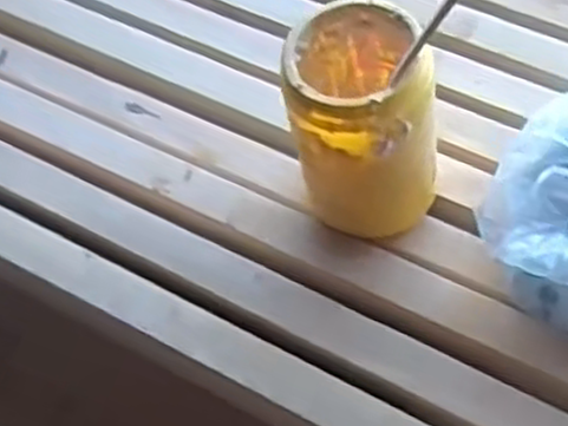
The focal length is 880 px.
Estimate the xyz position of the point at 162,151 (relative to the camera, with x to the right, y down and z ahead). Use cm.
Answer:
(-9.1, -4.6, 69.1)

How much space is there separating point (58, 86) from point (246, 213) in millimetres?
203

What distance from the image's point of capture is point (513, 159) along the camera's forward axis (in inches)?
21.79

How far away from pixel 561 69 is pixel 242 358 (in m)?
0.34

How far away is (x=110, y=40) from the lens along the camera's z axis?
86.4cm

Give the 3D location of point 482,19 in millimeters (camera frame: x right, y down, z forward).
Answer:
(161, -157, 720)

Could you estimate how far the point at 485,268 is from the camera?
1.965 feet

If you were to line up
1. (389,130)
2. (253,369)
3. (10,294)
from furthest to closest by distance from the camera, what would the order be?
(10,294), (253,369), (389,130)

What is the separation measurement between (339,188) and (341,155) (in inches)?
1.13

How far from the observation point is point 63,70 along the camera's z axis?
76.6cm

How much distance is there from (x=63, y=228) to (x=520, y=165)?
0.32 meters

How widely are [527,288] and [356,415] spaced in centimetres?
14.2

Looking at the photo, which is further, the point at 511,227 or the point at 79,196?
the point at 79,196

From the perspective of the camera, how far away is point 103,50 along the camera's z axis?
0.87m

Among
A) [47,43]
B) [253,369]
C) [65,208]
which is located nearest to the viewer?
[253,369]

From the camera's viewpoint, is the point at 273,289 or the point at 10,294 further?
the point at 10,294

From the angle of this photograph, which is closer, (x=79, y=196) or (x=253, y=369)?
(x=253, y=369)

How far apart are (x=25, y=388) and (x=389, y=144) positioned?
0.36 metres

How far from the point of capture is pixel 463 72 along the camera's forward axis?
2.284 ft

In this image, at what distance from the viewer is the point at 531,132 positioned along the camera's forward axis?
0.55 m

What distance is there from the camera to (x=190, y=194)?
2.182 feet

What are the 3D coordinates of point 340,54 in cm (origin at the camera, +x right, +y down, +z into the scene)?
(3.8, -10.5, 59.8)

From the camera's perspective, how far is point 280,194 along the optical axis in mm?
671
